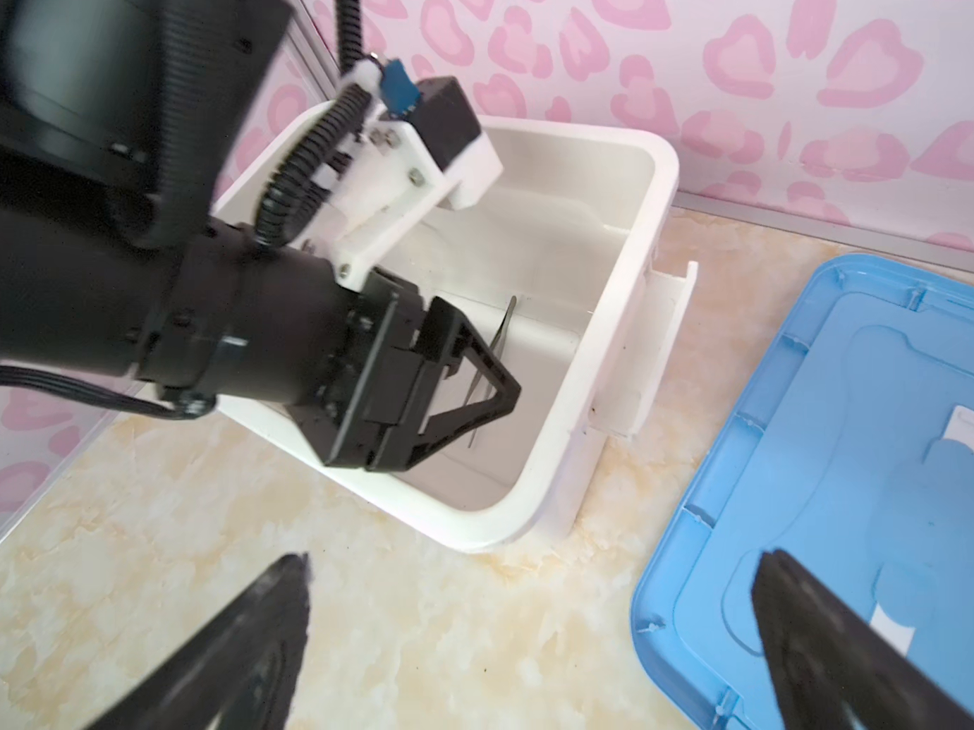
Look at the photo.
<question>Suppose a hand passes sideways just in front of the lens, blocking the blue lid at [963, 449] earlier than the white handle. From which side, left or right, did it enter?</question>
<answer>right</answer>
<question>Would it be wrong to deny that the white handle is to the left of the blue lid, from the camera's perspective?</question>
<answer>yes</answer>
